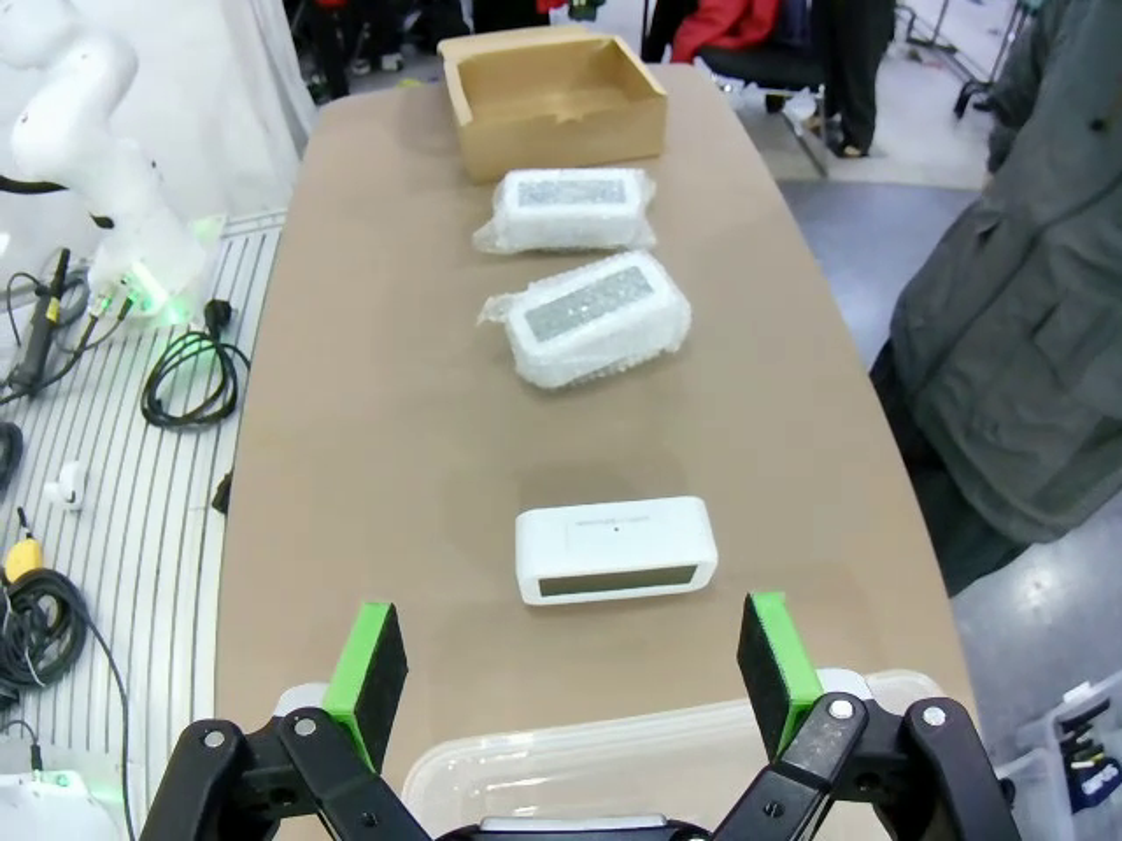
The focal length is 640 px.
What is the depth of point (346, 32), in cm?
224.9
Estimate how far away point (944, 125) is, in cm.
243.9
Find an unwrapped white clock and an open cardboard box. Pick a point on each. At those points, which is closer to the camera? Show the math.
Unwrapped white clock: pixel (616, 549), depth ~ 41.1 cm
Open cardboard box: pixel (551, 100), depth ~ 81.0 cm
Comparison: 41.1 < 81.0
Closer: unwrapped white clock
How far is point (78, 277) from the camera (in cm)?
84.1
